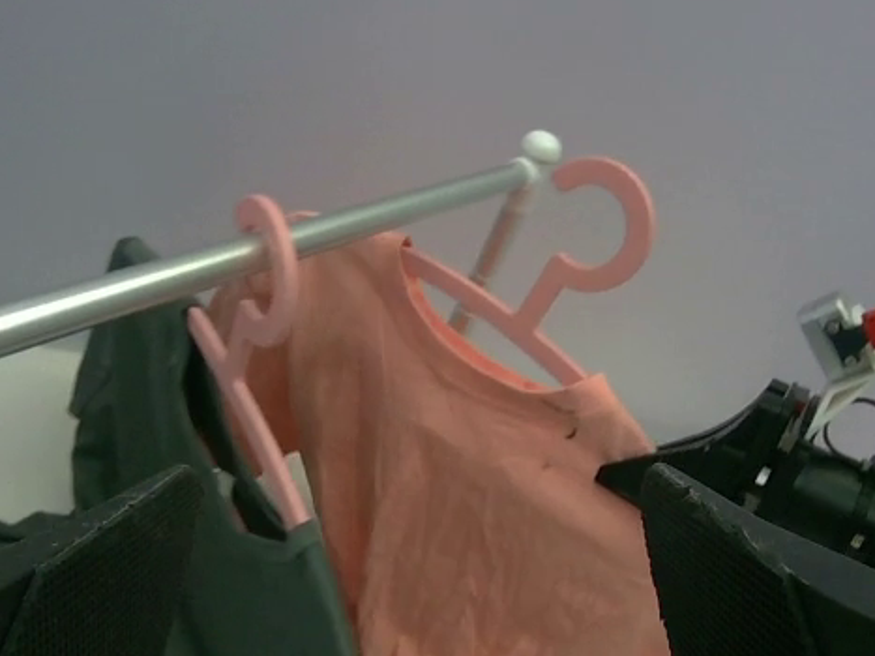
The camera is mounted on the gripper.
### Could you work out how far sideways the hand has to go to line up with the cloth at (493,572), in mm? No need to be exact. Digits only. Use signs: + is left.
-39

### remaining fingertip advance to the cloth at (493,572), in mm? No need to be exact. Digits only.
181

